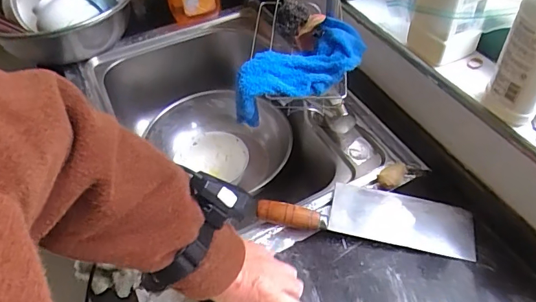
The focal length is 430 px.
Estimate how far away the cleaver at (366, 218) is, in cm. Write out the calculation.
Edge pixels: (259, 200), (474, 242)
Real size ≈ 31.9 cm
Size in the image = √((474 - 259)² + (242 - 200)²) = 219 px
Distance = focal length × real size / size in the image = 430 × 31.9 / 219 = 62.6 cm
